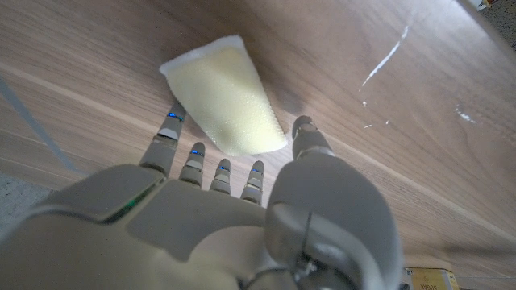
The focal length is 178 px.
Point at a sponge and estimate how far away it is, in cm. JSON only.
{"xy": [229, 96], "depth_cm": 14.1}
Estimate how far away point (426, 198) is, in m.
0.23
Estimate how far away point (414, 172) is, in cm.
19.5
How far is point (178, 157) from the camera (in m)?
0.25
